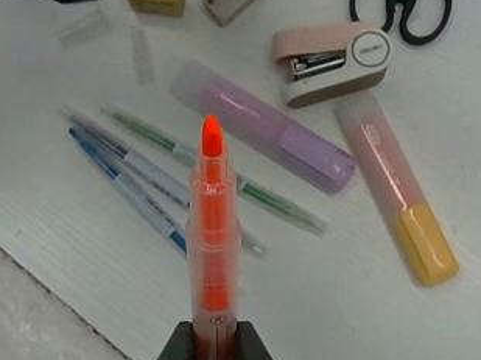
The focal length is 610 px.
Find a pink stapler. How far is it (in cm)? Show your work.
Position in the image: (337, 60)
Endpoints: (288, 69), (390, 47)
Apparent span = sqrt((390 - 288)^2 + (69 - 47)^2) = 104 px
Real span ≈ 5.7 cm
Depth = focal length * real span / apparent span = 610 * 5.7 / 104 = 33.4 cm
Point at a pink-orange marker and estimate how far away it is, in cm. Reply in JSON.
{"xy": [212, 231], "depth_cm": 11.2}
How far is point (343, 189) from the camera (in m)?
0.36
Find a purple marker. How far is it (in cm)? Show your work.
Position in the image: (288, 142)
Endpoints: (178, 76), (347, 179)
Apparent span = sqrt((347 - 178)^2 + (179 - 76)^2) = 198 px
Real span ≈ 11.8 cm
Depth = focal length * real span / apparent span = 610 * 11.8 / 198 = 36.4 cm
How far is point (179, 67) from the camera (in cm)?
37.6
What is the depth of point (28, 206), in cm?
38.1
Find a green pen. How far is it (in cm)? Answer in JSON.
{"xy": [263, 194], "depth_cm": 36.3}
